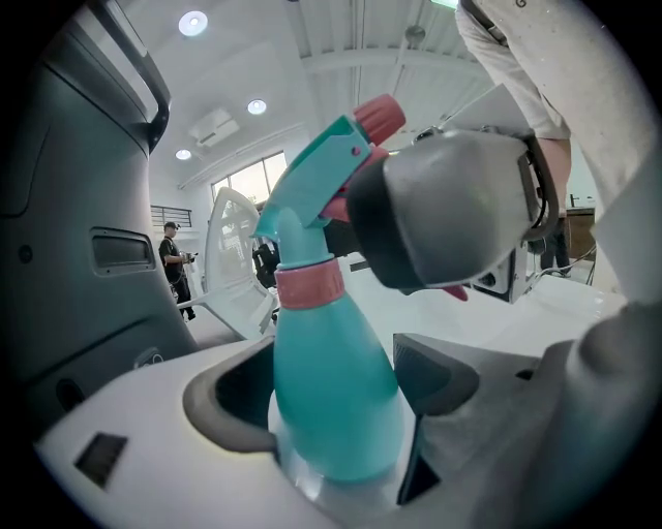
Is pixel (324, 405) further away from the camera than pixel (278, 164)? No
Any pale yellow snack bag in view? No
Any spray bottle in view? Yes
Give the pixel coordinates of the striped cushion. I can't spot any striped cushion.
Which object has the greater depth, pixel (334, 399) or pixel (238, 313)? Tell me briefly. Pixel (238, 313), by depth.
